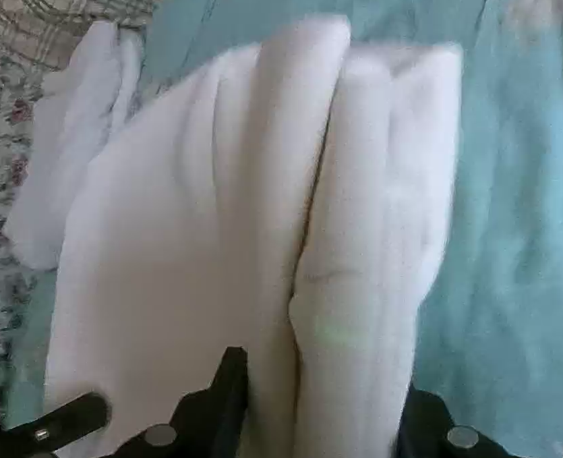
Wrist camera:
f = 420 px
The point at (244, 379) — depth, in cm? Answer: 10.8 centimeters.
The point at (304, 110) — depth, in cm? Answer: 12.2 centimeters.
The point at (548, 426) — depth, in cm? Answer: 8.5 centimeters.
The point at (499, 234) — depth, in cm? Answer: 11.6 centimeters.
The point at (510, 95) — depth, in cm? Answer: 12.9 centimeters.
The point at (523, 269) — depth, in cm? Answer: 10.7 centimeters.
